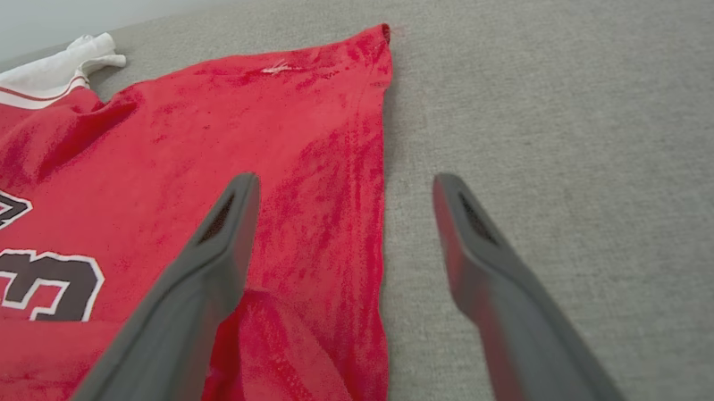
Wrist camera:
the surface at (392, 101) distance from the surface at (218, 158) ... 4.0 inches
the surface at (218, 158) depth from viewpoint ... 9.3 inches
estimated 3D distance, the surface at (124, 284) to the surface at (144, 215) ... 1.5 inches
